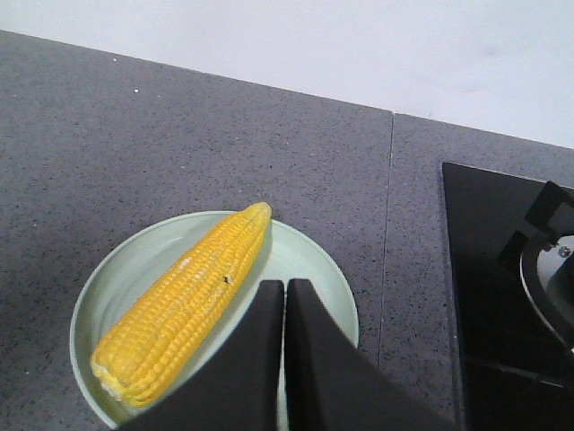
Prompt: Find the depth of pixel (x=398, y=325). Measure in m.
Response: 0.353 m

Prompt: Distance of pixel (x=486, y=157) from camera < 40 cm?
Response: no

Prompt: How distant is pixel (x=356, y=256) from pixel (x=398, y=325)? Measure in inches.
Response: 2.9 in

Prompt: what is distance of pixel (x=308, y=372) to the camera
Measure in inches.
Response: 3.0 in

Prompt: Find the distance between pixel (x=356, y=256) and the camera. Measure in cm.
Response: 40.3 cm

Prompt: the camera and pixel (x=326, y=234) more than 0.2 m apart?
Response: yes

